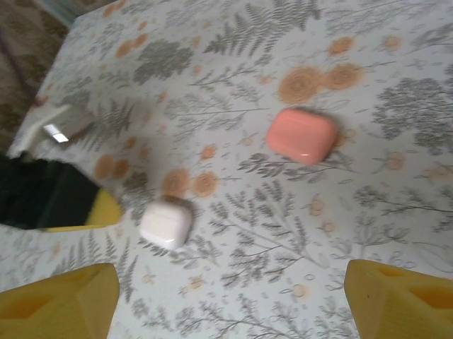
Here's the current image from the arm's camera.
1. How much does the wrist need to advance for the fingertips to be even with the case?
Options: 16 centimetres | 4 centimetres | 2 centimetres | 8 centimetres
16 centimetres
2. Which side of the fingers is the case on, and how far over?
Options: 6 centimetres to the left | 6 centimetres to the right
6 centimetres to the left
